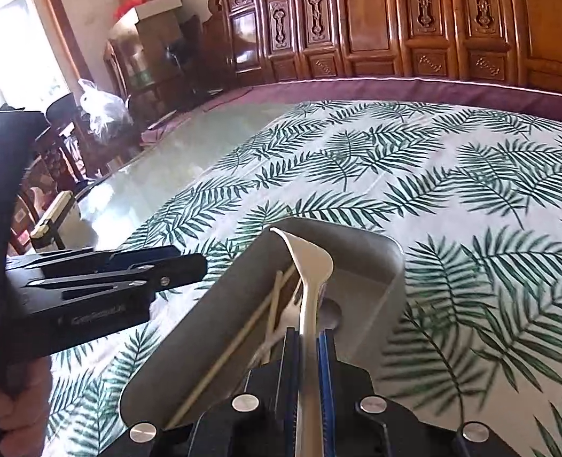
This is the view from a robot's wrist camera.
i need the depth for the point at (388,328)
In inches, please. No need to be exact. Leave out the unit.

8

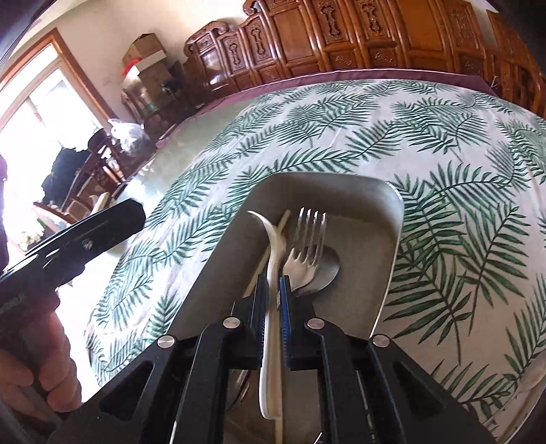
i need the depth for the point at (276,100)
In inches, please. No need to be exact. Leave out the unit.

18

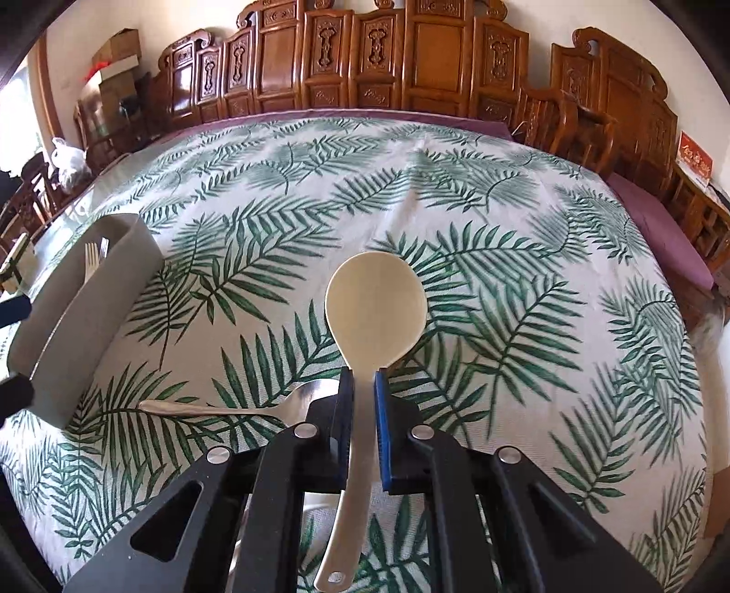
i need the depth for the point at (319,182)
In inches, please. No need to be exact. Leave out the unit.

11

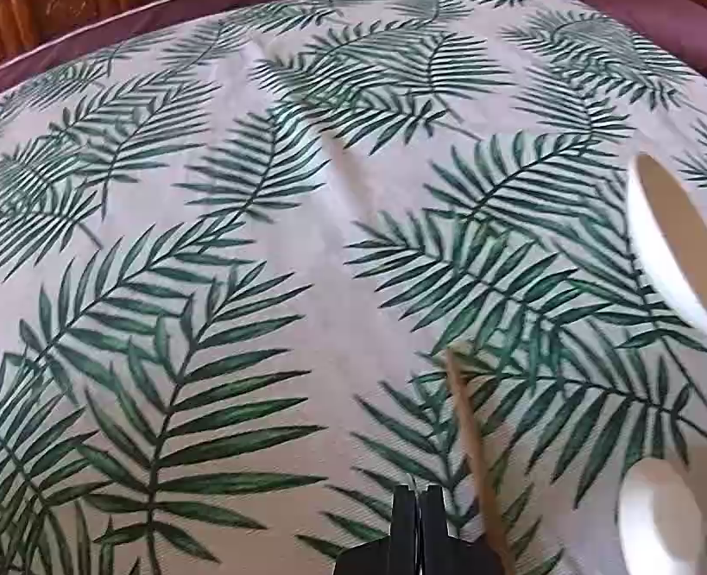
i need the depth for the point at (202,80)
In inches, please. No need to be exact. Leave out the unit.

14

